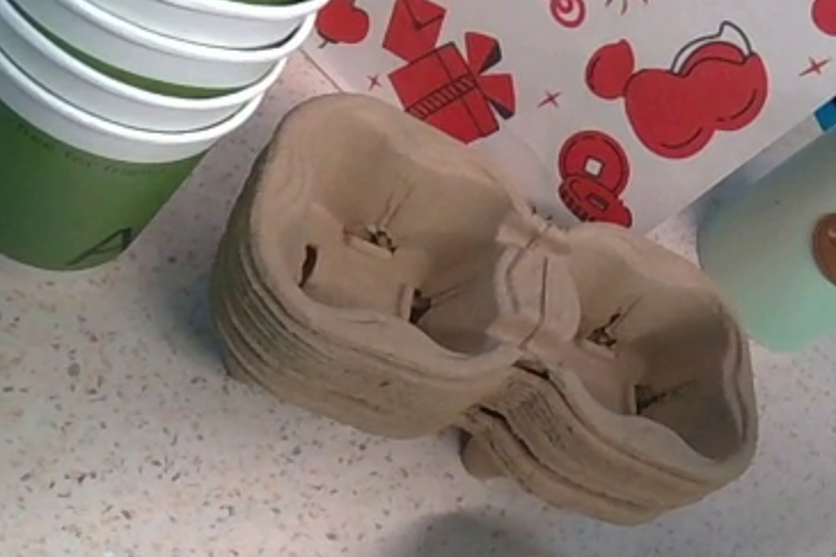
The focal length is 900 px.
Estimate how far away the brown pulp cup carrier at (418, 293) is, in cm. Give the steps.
True size ≈ 20.9 cm
Edges: (237, 202), (749, 459)
Apparent size = √((749 - 237)² + (459 - 202)²) = 573 px
Distance = focal length × true size / apparent size = 900 × 20.9 / 573 = 32.8 cm
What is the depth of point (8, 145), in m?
0.247
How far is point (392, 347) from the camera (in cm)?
27.4
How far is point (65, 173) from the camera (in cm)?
25.2
